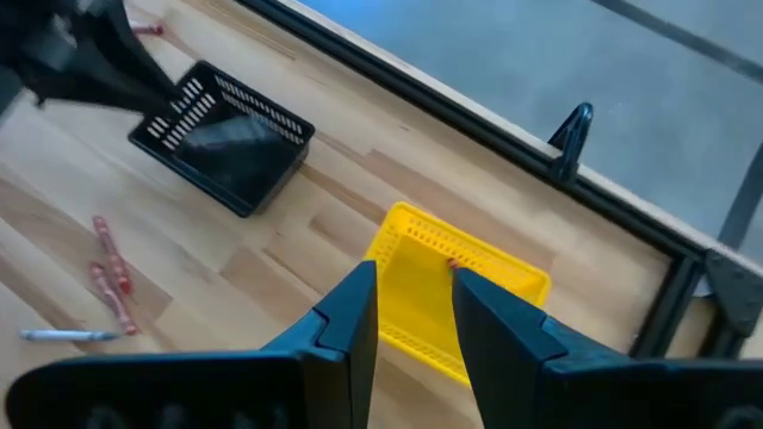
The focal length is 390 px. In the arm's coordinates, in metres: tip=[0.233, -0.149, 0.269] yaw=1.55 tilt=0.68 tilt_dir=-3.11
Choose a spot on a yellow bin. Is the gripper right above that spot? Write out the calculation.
Yellow bin: pixel (420, 293)
Where the gripper would land: (411, 325)
Offset right in the image: about 0.009 m
Offset up in the image: about 0.031 m
Image right, in the arm's axes = (cos(yaw), sin(yaw)) = (cos(1.55), sin(1.55)) = (0.021, 1.000)
Image up, in the arm's axes = (-sin(yaw), cos(yaw)) = (-1.000, 0.021)
Move = offset right * image right + offset up * image up = 0.009 * (0.021, 1.000) + 0.031 * (-1.000, 0.021) = (-0.031, 0.010) m
Target = tip + move = (0.233, -0.149) + (-0.031, 0.010) = (0.202, -0.139) m
Length of the move = sqrt((-0.031)^2 + 0.010^2) = 0.033 m
Lined up (within 0.02 m)? 0.033 >= 0.02, so no
